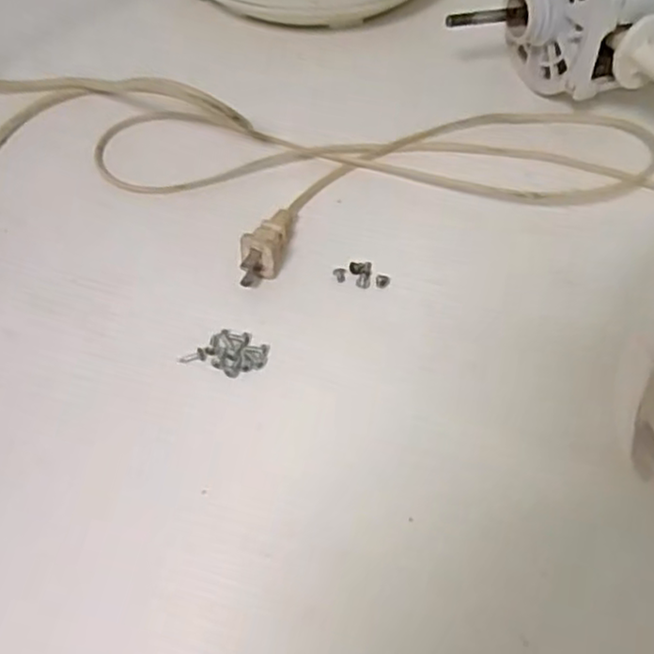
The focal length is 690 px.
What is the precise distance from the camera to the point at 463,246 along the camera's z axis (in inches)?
15.68

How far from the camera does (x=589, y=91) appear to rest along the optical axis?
428mm

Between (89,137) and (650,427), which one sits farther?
(89,137)

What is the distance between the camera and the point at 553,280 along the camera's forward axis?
14.71 inches

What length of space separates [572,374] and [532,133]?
0.179 metres

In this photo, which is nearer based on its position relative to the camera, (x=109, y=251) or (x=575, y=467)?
(x=575, y=467)

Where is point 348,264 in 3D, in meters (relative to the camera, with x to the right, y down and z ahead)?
(0.012, -0.035, 0.390)

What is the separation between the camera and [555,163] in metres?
0.427

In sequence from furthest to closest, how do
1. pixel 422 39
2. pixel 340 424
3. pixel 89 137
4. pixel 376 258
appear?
pixel 422 39
pixel 89 137
pixel 376 258
pixel 340 424

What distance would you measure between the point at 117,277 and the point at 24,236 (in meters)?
0.068

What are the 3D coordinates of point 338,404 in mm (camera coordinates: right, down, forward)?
(6, 38, 346)

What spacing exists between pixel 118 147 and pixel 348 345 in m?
0.209

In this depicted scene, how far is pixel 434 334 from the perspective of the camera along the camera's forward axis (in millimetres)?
367

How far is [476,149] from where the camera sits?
0.441 metres

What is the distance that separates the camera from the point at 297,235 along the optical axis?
1.335 feet

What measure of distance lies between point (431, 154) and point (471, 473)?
210 millimetres

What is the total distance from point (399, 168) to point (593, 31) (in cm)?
13.4

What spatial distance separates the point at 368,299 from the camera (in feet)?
1.250

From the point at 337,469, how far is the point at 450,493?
52mm

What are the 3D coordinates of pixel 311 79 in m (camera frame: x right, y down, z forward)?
(-0.012, -0.188, 0.519)

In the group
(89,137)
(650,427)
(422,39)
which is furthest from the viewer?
(422,39)

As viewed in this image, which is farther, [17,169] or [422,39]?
[422,39]

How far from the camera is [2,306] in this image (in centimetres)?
37.1
